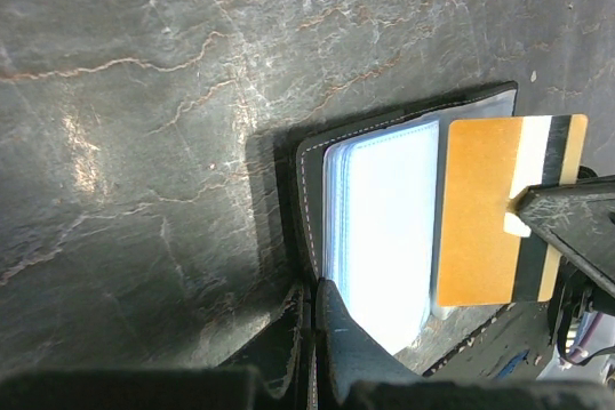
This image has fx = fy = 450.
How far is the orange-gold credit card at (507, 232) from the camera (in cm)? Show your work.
Physical size ≈ 8.1 cm
Edge pixels: (501, 303), (518, 117)
Size in pixels = √((518 - 501)² + (303 - 117)²) = 187 px
Distance from the camera = focal length × physical size / size in pixels = 450 × 8.1 / 187 = 19.5 cm
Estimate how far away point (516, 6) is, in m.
0.213
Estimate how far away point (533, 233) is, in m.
0.188
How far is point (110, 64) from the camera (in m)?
0.094
